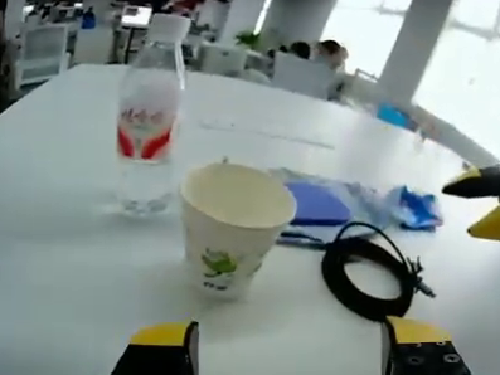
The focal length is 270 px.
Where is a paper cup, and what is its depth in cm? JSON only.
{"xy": [231, 225], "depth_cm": 13.7}
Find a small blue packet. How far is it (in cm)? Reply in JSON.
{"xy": [409, 204], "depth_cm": 42.3}
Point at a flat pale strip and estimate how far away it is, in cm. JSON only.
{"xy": [267, 134], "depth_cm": 51.1}
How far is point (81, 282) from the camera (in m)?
0.150
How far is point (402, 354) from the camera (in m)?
0.080
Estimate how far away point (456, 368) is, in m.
0.065
